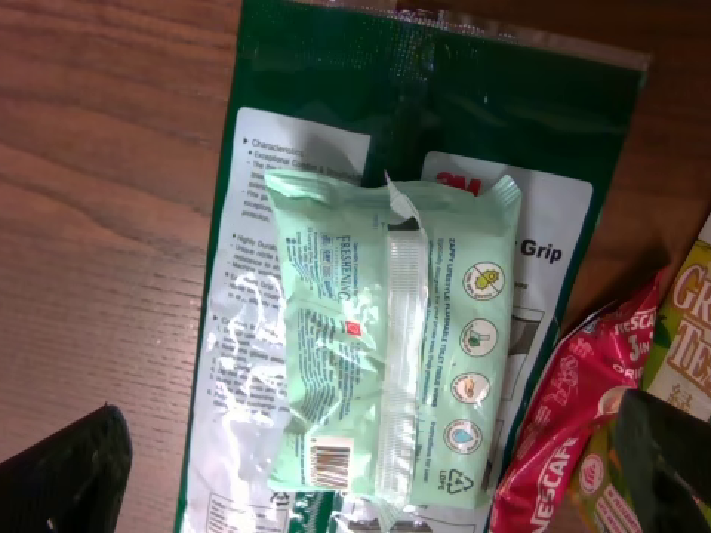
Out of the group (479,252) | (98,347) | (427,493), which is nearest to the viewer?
(479,252)

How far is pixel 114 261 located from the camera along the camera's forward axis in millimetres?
200

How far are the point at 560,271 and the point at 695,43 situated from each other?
0.282ft

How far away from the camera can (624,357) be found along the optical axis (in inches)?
6.52

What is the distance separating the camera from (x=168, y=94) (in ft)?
0.590

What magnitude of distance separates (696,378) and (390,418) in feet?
0.319

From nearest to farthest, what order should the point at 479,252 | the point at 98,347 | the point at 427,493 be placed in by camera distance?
the point at 479,252
the point at 427,493
the point at 98,347

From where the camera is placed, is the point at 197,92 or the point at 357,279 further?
the point at 197,92

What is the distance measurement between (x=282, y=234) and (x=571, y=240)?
3.99 inches

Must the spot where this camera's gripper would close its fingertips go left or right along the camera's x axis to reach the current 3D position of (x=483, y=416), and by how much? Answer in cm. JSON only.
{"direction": "right", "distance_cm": 4.3}

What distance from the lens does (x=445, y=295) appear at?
150 mm

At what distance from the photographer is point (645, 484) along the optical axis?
0.279ft

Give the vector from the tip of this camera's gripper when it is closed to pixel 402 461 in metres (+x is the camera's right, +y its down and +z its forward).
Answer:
(0.015, 0.034, 0.073)

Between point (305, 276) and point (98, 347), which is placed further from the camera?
point (98, 347)

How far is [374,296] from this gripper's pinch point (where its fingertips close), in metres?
0.059

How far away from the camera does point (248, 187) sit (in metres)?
0.177

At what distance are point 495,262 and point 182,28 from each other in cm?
13.8

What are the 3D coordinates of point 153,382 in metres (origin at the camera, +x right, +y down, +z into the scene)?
(-0.089, 0.051, 0.212)

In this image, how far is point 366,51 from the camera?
6.46 inches

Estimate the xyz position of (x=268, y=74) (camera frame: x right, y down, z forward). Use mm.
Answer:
(-31, -68, 171)

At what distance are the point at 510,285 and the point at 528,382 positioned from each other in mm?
51

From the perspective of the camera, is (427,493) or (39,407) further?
(39,407)

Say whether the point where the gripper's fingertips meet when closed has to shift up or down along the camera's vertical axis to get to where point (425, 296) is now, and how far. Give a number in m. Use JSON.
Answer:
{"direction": "up", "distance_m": 0.025}

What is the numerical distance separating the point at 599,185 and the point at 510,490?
0.122 m

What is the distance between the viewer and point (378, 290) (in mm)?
148

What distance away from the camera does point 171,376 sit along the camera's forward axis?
0.690 feet

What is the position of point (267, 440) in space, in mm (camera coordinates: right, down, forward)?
(-36, 71, 197)
